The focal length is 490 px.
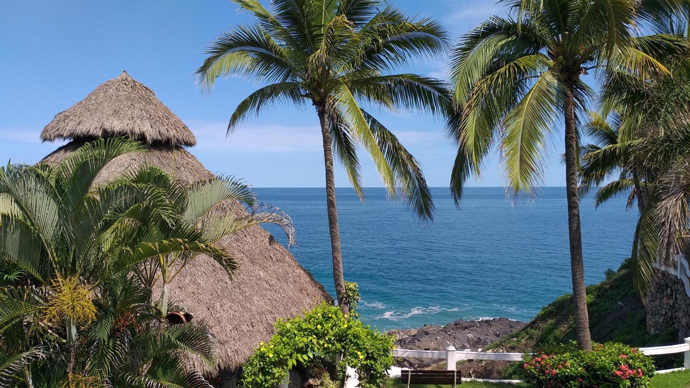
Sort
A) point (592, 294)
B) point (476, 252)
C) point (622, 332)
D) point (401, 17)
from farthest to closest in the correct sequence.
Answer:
point (476, 252), point (592, 294), point (622, 332), point (401, 17)

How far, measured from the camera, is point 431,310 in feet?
99.0

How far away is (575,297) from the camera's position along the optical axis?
8.77 metres

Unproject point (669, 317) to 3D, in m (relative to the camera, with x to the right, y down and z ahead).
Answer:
(9.01, 3.42, 13.70)

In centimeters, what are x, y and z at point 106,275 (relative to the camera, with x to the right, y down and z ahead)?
(-283, 96, 586)

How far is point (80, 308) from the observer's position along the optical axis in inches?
206

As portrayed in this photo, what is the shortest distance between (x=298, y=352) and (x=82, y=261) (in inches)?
128

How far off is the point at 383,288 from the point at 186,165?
26.5 meters

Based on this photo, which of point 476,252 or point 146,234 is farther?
point 476,252

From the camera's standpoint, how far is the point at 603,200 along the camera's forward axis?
77.2 feet

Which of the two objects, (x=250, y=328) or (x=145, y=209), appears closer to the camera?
(x=145, y=209)

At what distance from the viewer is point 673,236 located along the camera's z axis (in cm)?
775

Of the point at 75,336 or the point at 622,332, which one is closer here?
the point at 75,336

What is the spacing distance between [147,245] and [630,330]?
50.9ft

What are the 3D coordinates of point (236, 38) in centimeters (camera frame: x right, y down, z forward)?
(-223, -319, 1013)

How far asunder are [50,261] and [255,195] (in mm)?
2807

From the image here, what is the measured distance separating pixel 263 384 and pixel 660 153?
7498 millimetres

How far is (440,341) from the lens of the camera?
2077 centimetres

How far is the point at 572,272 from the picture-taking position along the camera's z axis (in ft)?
29.0

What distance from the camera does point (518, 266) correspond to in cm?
4450

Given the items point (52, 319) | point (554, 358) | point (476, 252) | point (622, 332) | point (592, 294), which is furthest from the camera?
point (476, 252)

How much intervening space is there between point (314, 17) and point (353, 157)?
352cm

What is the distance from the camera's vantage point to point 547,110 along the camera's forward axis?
8273 mm
